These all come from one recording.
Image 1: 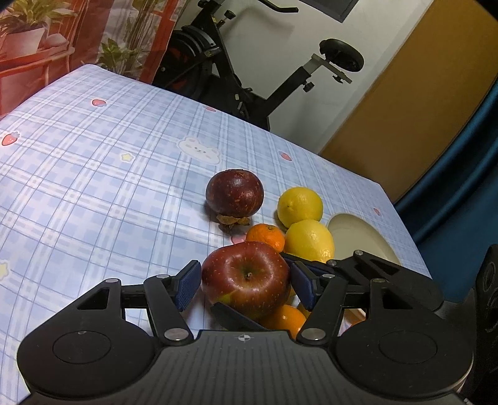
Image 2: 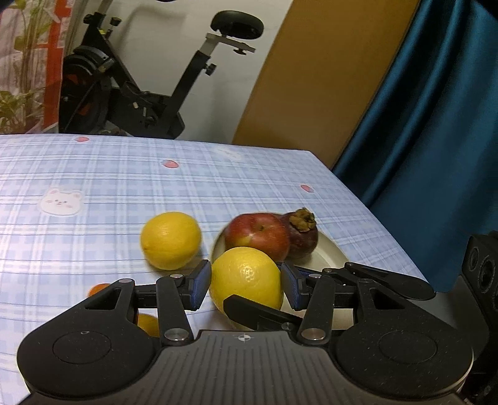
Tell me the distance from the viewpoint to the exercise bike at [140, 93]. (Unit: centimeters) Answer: about 68.9 cm
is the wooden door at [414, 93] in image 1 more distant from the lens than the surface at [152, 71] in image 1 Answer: no
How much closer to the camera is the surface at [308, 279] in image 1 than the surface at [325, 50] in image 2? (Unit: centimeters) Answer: 35.3 cm
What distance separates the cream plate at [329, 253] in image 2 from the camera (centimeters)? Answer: about 29.1 cm
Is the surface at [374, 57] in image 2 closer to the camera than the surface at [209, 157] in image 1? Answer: no
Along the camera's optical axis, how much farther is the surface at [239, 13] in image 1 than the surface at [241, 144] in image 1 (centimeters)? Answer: about 60.7 cm
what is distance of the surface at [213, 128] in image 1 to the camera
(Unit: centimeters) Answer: about 37.6 cm
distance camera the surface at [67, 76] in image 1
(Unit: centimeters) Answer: about 29.4 cm
